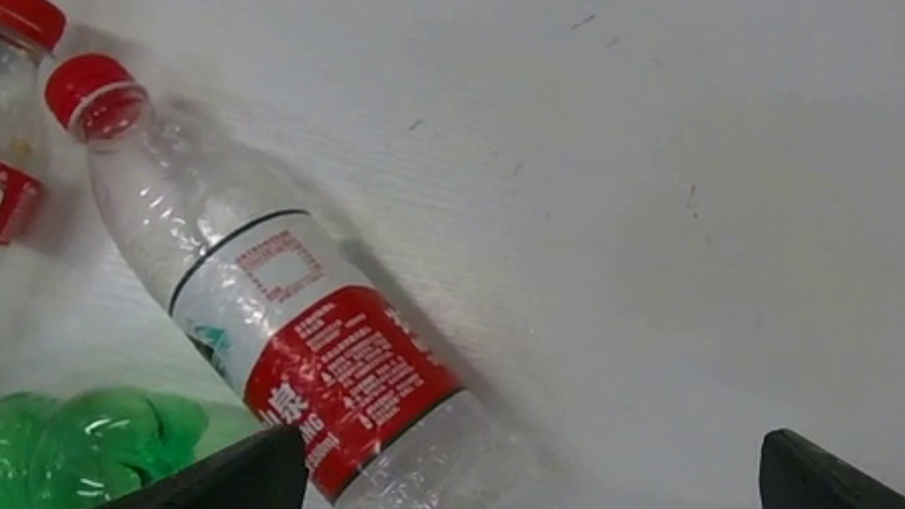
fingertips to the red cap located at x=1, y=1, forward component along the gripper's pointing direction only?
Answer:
8.0 in.
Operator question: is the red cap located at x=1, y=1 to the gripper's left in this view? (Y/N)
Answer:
Y.
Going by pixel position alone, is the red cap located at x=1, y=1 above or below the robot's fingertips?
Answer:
Above.
